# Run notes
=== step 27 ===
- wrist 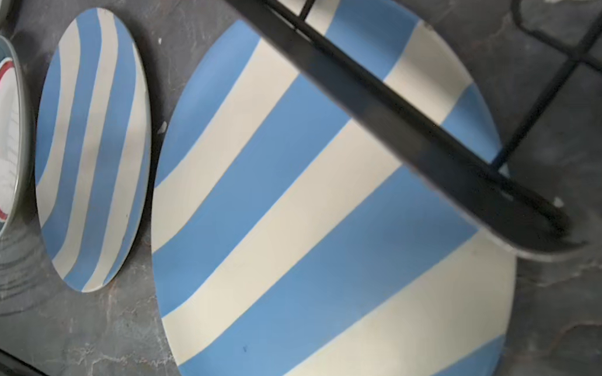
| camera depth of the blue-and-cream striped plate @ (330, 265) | 6.7 inches |
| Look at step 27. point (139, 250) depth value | 10.8 inches |
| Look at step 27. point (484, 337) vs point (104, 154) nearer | Point (484, 337) |
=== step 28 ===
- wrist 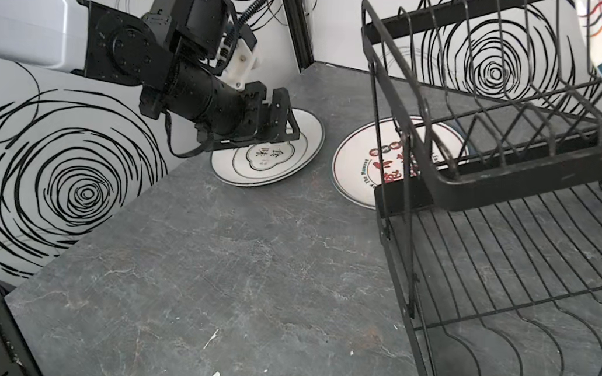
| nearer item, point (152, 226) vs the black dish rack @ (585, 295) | The black dish rack @ (585, 295) |
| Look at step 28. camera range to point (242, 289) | 19.1 inches |
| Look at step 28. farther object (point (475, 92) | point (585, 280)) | Point (475, 92) |
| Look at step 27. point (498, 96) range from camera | 5.0 inches |
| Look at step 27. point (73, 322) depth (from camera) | 13.4 inches |
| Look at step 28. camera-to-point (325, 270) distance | 18.8 inches |
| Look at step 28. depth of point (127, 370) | 17.5 inches |
